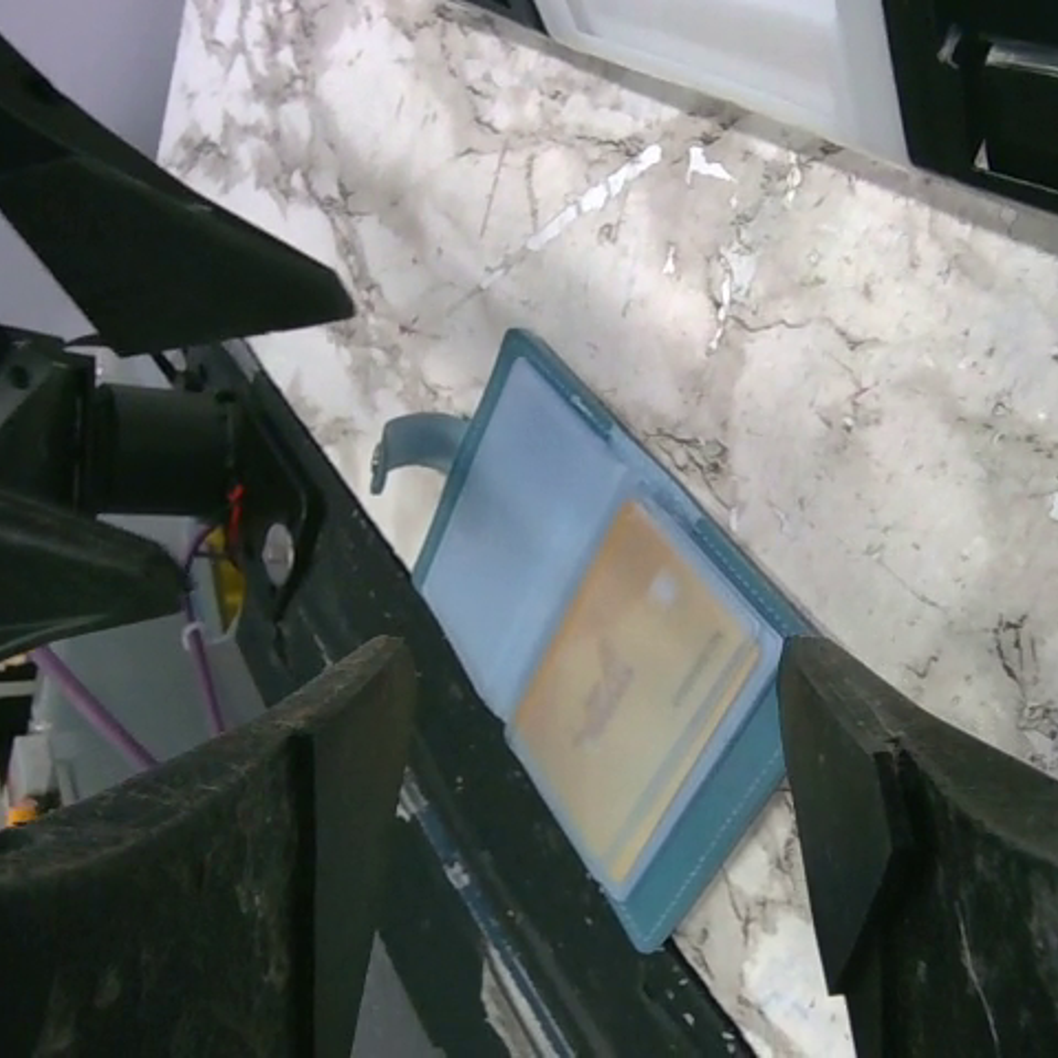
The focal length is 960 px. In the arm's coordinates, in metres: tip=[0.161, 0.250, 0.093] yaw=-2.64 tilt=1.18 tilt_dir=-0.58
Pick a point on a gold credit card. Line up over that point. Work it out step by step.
Gold credit card: pixel (651, 655)
Going straight down, the gripper lands at: (894, 639)
Gap right in the image ≈ -0.066 m
Gap up in the image ≈ -0.005 m
Image right, in the arm's axes = (cos(yaw), sin(yaw)) = (cos(-2.64), sin(-2.64)) = (-0.877, -0.481)
Image up, in the arm's axes = (-sin(yaw), cos(yaw)) = (0.481, -0.877)
Move = gap right × image right + gap up × image up = -0.066 × (-0.877, -0.481) + (-0.005) × (0.481, -0.877) = (0.055, 0.036) m
New position = tip + move = (0.161, 0.250) + (0.055, 0.036) = (0.216, 0.286) m
Length of the move = √(0.055² + 0.036²) = 0.066 m
Lined up already (within 0.02 m)? 0.066 ≥ 0.02, so no
